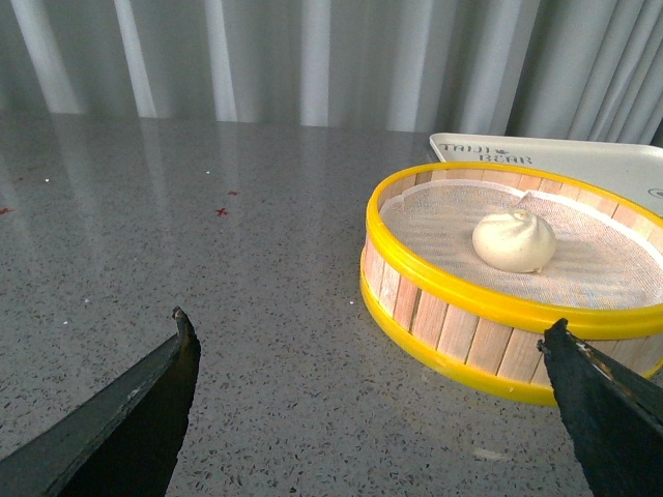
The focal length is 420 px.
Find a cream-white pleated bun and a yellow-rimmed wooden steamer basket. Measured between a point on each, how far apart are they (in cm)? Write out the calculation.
Cream-white pleated bun: pixel (514, 240), depth ≈ 29.1 cm
Yellow-rimmed wooden steamer basket: pixel (445, 321), depth ≈ 23.7 cm
Offset across the image ≈ 8.0 cm
Depth offset = 29.1 − 23.7 = 5.4 cm
Total distance = √(offset across the image² + depth offset²) = √(8.0² + 5.4²) = 9.7 cm
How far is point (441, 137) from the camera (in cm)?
66.7
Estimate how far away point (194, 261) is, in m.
0.349
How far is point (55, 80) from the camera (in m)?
0.684
